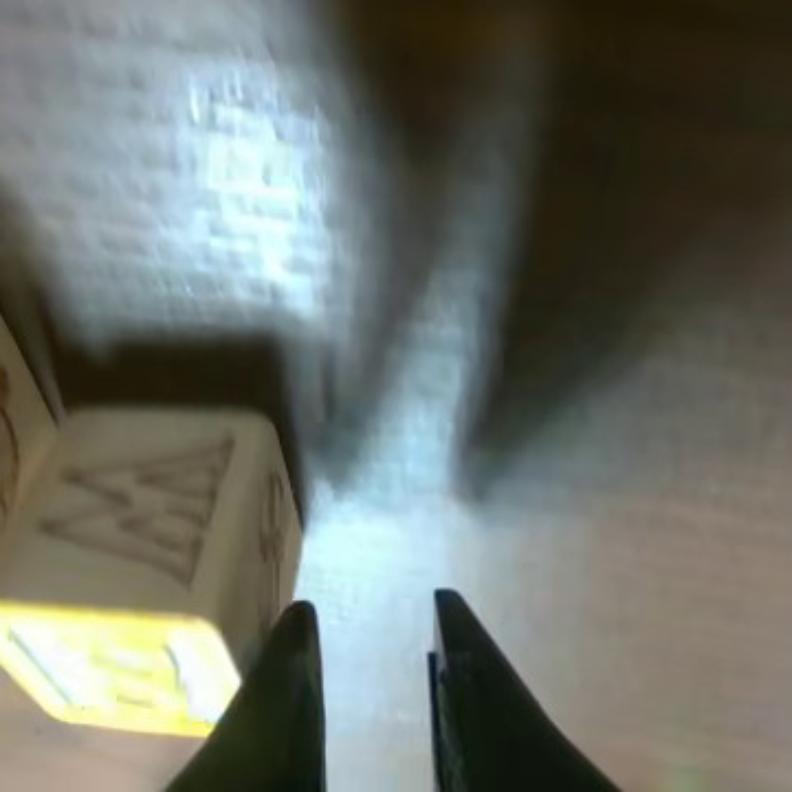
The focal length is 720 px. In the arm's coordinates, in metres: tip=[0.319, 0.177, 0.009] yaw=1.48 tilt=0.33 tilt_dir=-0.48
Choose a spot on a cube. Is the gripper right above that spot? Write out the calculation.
Cube: at (130, 595)
Where the gripper would land: (371, 540)
Gap right in the picture ≈ -0.022 m
Gap up in the picture ≈ 0.024 m (measured parallel to the ground, though from here the point appears below the landing spot)
Picture right, in the arm's axes = (cos(yaw), sin(yaw)) = (cos(1.48), sin(1.48)) = (0.091, 0.996)
Picture up, in the arm's axes = (-sin(yaw), cos(yaw)) = (-0.996, 0.091)
Move = gap right · picture right + gap up · picture up = -0.022 · (0.091, 0.996) + 0.024 · (-0.996, 0.091) = (-0.026, -0.020) m
New position = tip + move = (0.319, 0.177) + (-0.026, -0.020) = (0.293, 0.157) m
Length of the move = √((-0.026)² + (-0.020)²) = 0.033 m
Lined up (within 0.02 m)? 0.033 ≥ 0.02, so no
